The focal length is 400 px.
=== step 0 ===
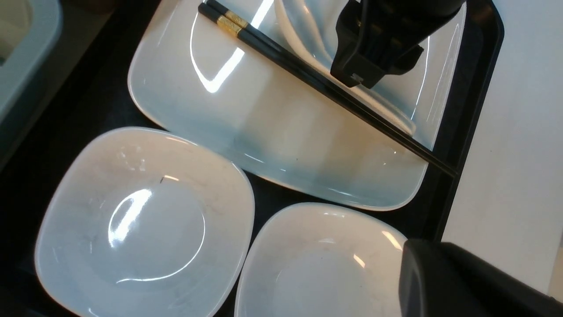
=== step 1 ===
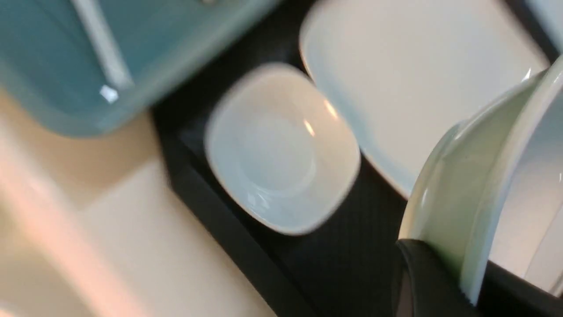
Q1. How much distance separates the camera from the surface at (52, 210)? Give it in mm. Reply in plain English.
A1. The camera sees the surface at (52, 210) at a depth of 305 mm.

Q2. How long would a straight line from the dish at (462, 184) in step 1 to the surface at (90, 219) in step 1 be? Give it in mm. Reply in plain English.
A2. The dish at (462, 184) in step 1 and the surface at (90, 219) in step 1 are 290 mm apart.

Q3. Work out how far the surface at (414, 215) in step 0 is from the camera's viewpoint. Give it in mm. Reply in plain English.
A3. The image puts the surface at (414, 215) in step 0 at a depth of 322 mm.

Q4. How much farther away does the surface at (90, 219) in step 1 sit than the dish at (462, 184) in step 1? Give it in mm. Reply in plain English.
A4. Subtracting the depth of the dish at (462, 184) in step 1 from that of the surface at (90, 219) in step 1 gives 209 mm.

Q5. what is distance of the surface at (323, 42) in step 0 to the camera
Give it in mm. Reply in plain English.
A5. The image puts the surface at (323, 42) in step 0 at a depth of 332 mm.

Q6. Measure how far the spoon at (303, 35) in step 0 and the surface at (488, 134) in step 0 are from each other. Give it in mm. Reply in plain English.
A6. In the real scene, the spoon at (303, 35) in step 0 and the surface at (488, 134) in step 0 are separated by 186 mm, point to point.

